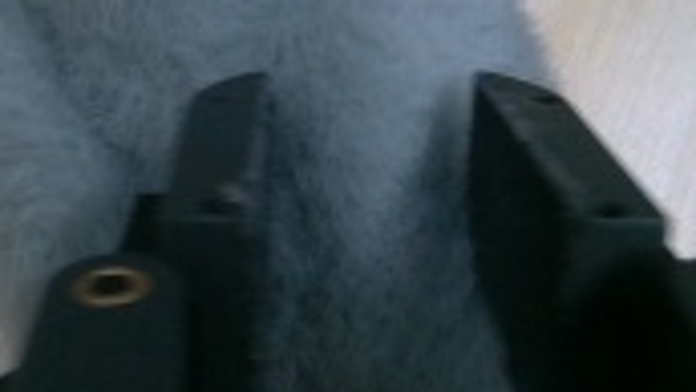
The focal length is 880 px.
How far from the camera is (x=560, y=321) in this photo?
0.080m

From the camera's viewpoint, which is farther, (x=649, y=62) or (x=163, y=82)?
(x=649, y=62)

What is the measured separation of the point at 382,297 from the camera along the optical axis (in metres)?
0.106

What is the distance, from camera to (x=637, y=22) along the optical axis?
0.168 m

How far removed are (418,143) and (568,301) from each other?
40mm

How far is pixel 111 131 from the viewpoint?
0.416ft

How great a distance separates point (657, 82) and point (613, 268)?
0.321ft

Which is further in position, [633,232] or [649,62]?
[649,62]

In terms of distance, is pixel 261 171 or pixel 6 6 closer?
pixel 261 171

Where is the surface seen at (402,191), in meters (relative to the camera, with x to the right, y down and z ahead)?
(0.007, -0.001, 0.111)

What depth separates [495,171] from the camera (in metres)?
0.098

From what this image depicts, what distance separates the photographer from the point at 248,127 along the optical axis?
3.64 inches

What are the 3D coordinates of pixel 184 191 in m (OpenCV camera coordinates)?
(-0.015, 0.000, 0.079)

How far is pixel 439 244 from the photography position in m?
0.111

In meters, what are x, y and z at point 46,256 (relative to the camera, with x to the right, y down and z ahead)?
(-0.039, 0.008, 0.112)

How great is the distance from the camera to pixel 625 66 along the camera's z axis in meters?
0.165

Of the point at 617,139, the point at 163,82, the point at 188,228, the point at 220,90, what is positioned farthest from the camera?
the point at 617,139

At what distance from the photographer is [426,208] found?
112mm

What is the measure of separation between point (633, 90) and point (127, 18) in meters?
0.092

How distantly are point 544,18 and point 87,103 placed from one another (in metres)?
0.086

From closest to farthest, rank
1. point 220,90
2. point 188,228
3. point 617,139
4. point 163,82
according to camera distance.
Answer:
point 188,228 → point 220,90 → point 163,82 → point 617,139

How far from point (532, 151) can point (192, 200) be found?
34mm

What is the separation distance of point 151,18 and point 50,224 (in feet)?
0.116
